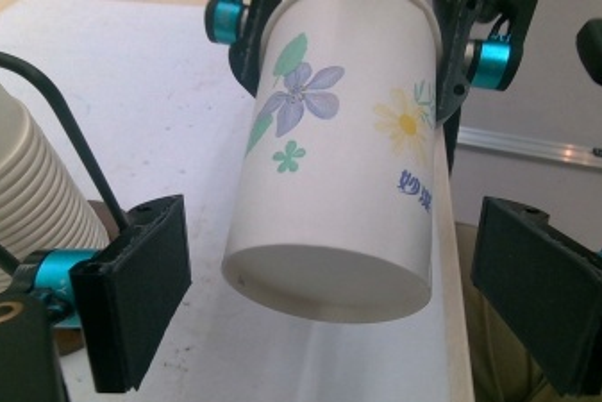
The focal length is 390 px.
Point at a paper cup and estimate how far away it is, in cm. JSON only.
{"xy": [326, 259], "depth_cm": 8.8}
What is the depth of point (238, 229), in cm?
9.5
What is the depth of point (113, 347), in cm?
7.1
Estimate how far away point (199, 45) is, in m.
0.42
